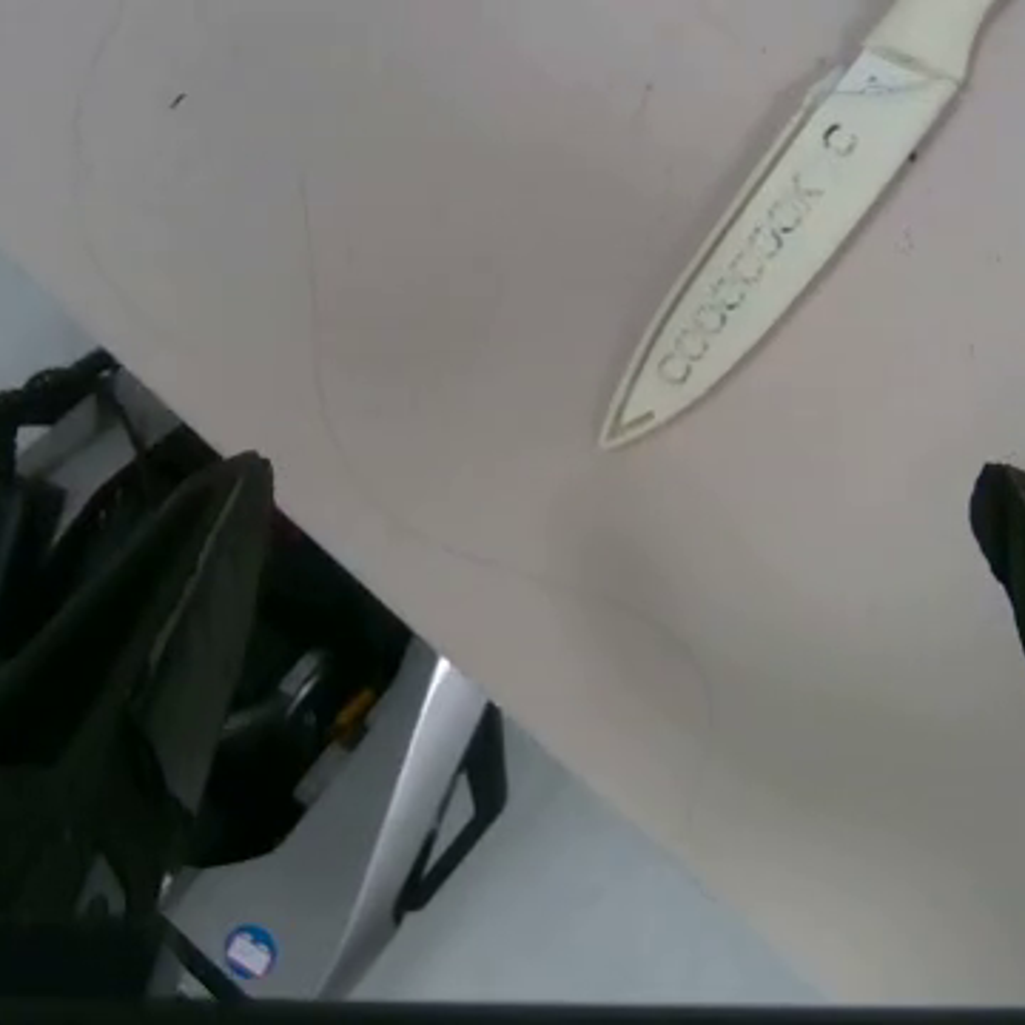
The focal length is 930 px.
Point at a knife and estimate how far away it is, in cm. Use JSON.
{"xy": [827, 169], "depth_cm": 22.1}
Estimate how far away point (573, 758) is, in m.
0.234
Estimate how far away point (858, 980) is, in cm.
22.8
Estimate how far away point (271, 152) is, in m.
0.236
